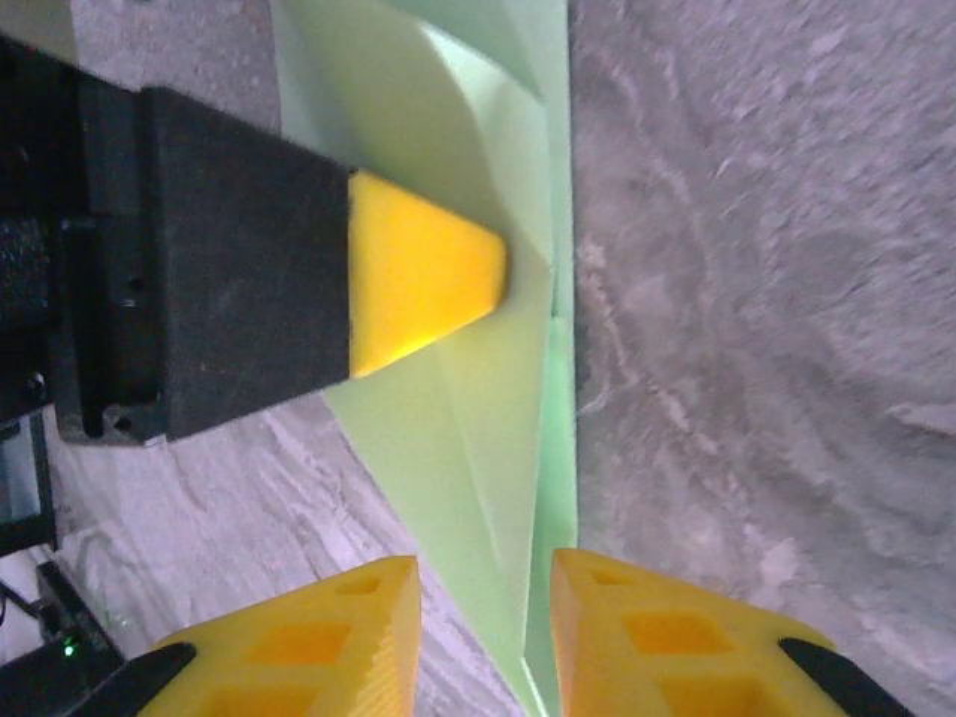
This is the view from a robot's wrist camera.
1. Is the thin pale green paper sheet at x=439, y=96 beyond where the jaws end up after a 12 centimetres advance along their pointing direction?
Nope
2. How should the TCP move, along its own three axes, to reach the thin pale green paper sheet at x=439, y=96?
1.0 centimetres left, 7.0 centimetres up, 7.4 centimetres forward
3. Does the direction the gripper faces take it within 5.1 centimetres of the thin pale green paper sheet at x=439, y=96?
Nope
